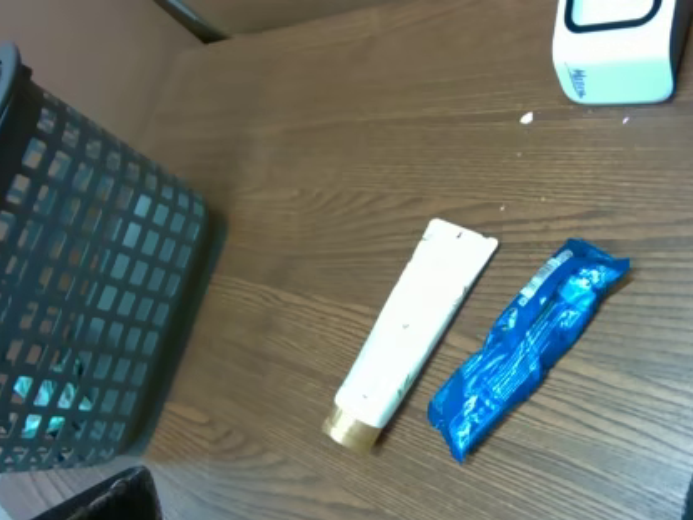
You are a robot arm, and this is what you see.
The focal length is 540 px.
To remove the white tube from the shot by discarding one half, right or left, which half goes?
right
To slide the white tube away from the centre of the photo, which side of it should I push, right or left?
left
